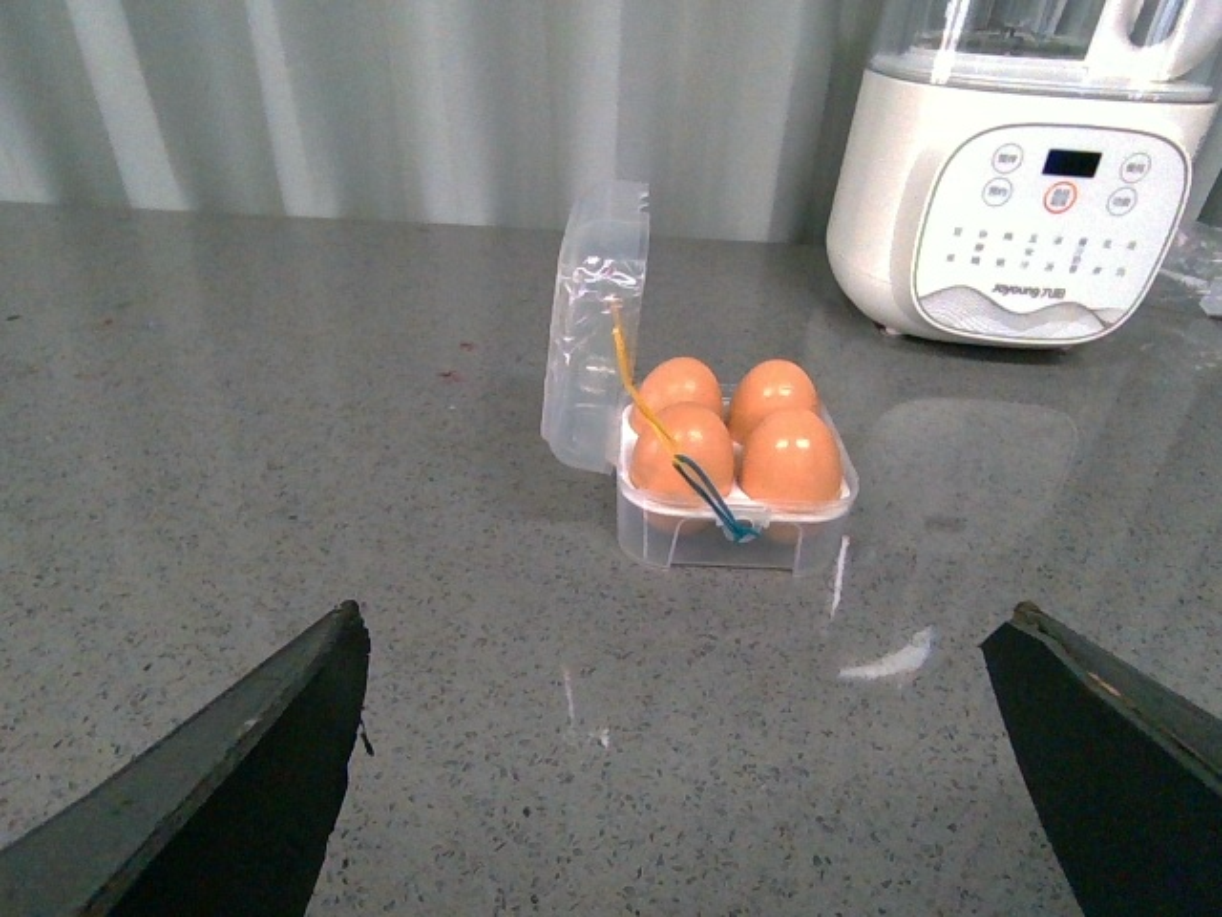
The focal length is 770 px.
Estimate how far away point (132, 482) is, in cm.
35.8
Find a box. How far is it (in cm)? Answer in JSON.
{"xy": [604, 249], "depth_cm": 26.7}
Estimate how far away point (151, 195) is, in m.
0.76
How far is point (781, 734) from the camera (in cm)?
25.3
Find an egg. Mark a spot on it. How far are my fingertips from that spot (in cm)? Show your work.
Where the fingertips would meet: at (676, 631), depth ≈ 10.2 cm
Egg: at (778, 383), depth ≈ 34.2 cm
Forward = object depth - fingertip depth = 34.2 - 10.2 = 24.0 cm
Right of the fingertips ≈ 6.7 cm
Down from the fingertips ≈ -6.0 cm
Distance = √(forward² + right² + down²) = √(24.0² + 6.7² + (-6.0)²) = 25.6 cm
